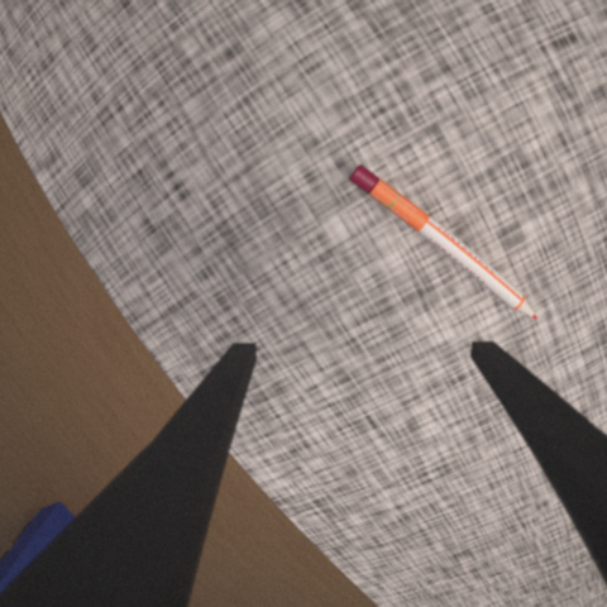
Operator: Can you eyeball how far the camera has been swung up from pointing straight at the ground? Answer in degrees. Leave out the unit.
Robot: 23
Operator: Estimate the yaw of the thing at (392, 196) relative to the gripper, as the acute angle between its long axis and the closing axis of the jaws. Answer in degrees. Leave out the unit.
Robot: 35
